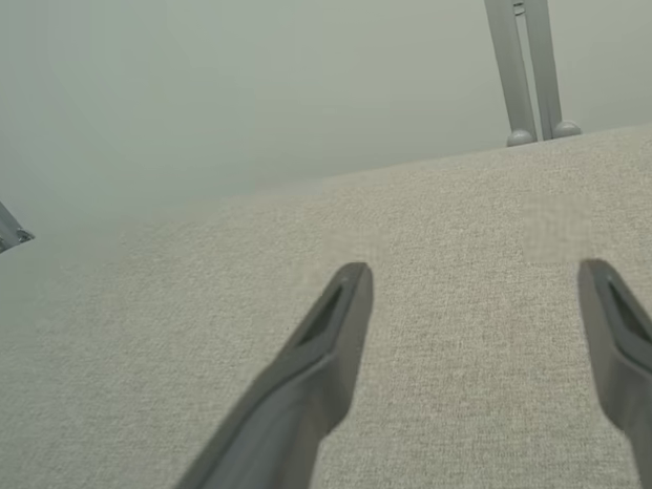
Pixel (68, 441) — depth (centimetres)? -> 33 centimetres.
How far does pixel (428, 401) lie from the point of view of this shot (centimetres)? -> 24 centimetres.
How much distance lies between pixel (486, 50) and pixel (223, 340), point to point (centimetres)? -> 54 centimetres.
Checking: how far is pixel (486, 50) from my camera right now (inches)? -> 26 inches.
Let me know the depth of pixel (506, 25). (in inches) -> 25 inches.
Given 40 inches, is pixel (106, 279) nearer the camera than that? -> Yes.
